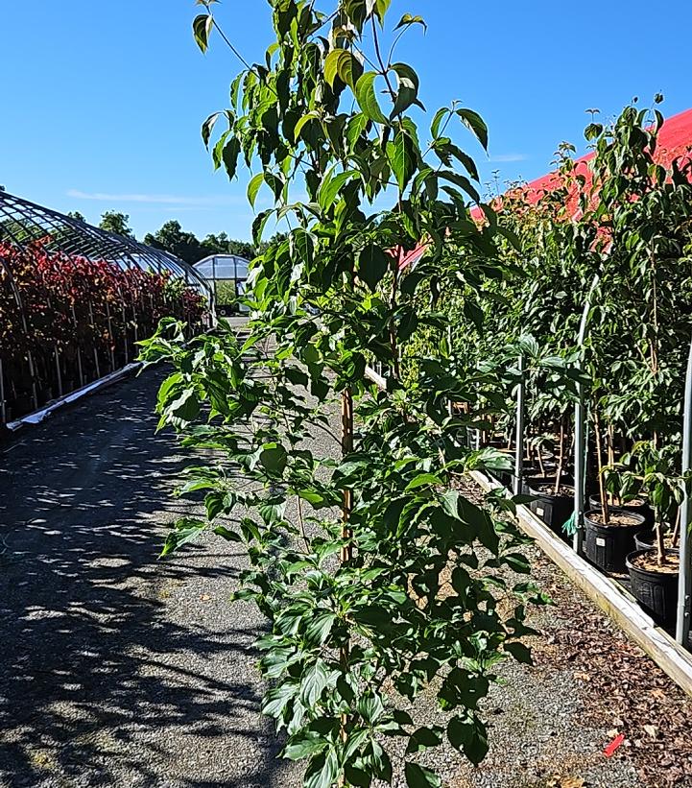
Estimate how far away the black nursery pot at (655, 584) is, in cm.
349.2
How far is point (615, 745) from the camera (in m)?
2.641
